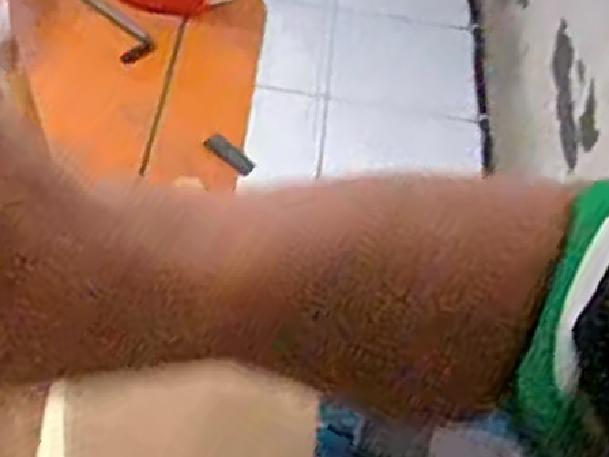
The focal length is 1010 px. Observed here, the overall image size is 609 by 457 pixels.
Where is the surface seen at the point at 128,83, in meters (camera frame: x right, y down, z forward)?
(-0.107, -0.088, 0.605)

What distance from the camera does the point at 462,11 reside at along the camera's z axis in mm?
2192

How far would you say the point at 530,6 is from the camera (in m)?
1.716

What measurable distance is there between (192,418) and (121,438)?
29 mm

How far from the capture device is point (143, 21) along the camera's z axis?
0.613 metres

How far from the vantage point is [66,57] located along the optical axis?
0.612m

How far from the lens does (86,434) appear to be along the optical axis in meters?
0.380

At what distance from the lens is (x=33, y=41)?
0.631m

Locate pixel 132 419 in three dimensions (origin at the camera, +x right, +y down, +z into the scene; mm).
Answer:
(-67, 74, 387)

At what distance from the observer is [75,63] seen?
0.608 m

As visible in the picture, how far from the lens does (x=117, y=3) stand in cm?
61.6

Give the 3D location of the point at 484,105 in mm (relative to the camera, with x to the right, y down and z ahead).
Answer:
(330, -230, 1935)

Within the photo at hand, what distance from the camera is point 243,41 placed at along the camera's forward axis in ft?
2.106
